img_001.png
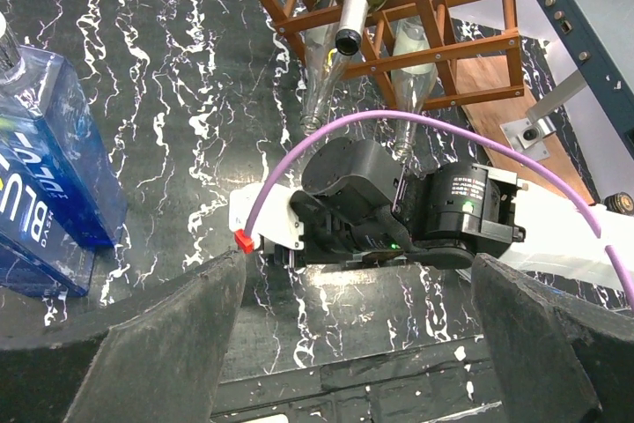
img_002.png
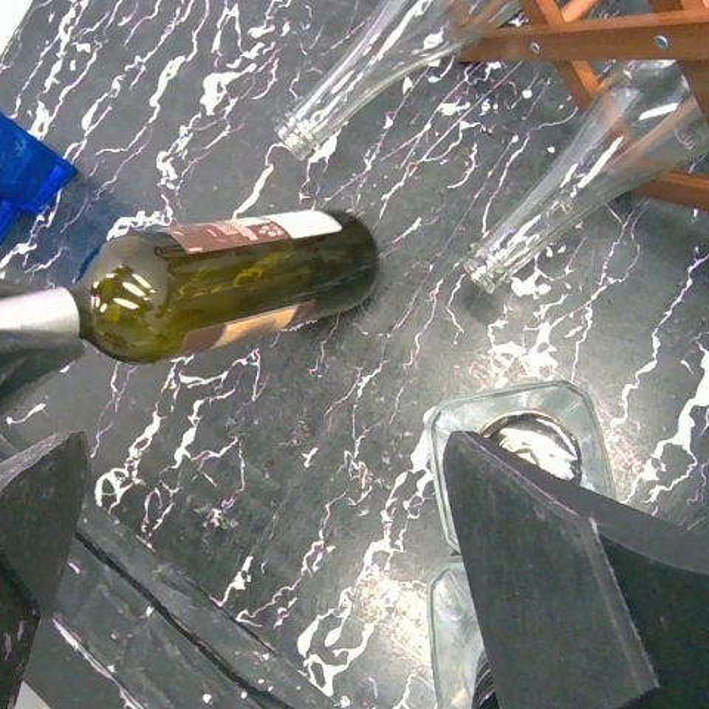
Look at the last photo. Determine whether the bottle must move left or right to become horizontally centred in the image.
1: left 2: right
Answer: 2: right
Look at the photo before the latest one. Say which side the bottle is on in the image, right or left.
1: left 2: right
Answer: 1: left
